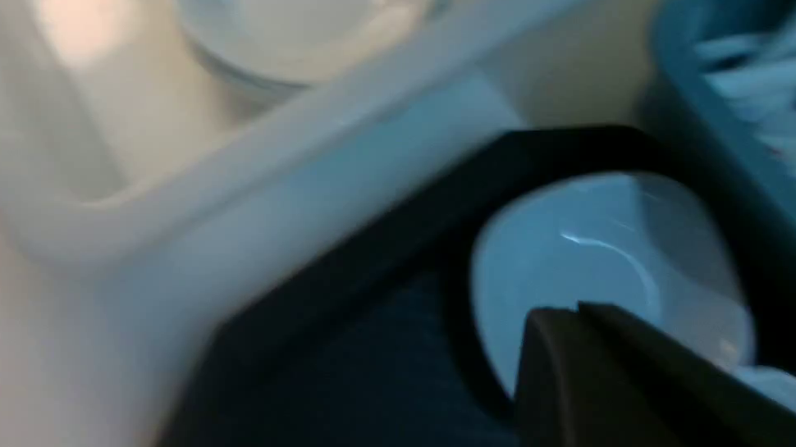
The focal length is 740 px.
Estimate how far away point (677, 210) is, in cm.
36.6
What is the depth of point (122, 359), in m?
0.373
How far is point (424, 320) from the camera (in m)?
0.376
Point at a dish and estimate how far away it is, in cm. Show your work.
Location: (602, 239)
Endpoints: (471, 295), (731, 264)
Size in pixels = sqrt((731 - 471)**2 + (295 - 264)**2) = 262 px
Real size ~ 12.4 cm
Distance = focal length * real size / size in pixels = 740 * 12.4 / 262 = 35.0 cm
